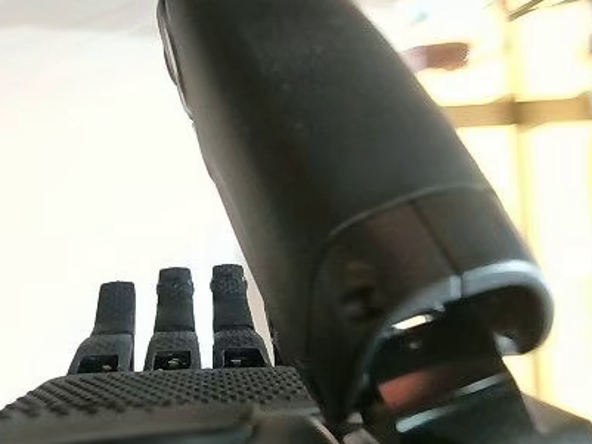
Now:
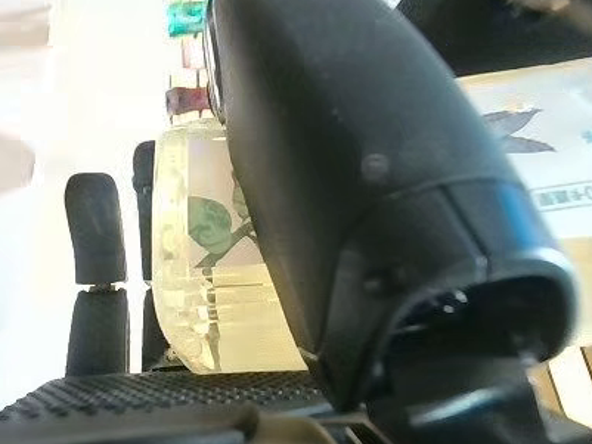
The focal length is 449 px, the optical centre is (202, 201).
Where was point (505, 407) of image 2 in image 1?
on the gripper
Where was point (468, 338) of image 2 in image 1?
on the gripper
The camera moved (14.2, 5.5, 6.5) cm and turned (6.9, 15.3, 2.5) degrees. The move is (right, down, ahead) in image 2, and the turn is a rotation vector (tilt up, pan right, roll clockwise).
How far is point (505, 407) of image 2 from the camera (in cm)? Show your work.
Same point in image 1: it moves with the camera, so can't triangulate
Depth by eye ≈ 4.9 cm
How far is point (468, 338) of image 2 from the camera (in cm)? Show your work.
Same point in image 1: it moves with the camera, so can't triangulate
Depth by eye ≈ 5.5 cm
